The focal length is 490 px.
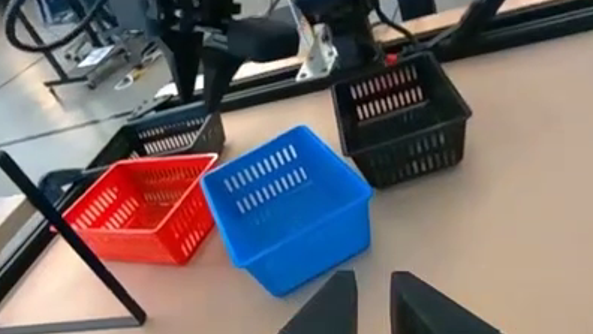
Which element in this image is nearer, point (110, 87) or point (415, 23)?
point (415, 23)

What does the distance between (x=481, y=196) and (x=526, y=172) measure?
0.148 ft

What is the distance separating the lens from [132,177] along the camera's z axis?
1.847ft

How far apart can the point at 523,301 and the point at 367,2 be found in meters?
0.44

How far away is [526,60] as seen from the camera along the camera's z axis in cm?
54.5

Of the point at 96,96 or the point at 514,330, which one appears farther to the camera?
the point at 96,96

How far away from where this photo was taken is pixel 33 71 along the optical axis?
14.906 feet

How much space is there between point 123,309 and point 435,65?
1.239 feet

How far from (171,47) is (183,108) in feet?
0.72

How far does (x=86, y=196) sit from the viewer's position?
53.3 cm

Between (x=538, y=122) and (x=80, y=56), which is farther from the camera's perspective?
(x=80, y=56)

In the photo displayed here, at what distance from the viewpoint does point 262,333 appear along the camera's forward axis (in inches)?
14.11

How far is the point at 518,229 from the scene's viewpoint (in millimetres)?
349

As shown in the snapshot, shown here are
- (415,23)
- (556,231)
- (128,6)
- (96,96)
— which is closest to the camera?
(556,231)

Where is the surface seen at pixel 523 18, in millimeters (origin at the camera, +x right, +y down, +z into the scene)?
(285, -186, 604)

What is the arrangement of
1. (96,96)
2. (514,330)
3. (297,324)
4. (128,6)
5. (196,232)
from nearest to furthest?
(297,324), (514,330), (128,6), (196,232), (96,96)

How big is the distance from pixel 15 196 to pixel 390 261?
273 millimetres

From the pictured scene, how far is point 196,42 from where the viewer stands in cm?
43.3

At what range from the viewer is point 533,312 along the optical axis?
291 mm

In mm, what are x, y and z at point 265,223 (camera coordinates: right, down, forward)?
(-29, 55, 466)

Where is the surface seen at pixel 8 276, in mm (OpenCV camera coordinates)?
(-314, 120, 540)

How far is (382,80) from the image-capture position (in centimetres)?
53.8

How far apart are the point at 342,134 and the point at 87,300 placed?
291mm
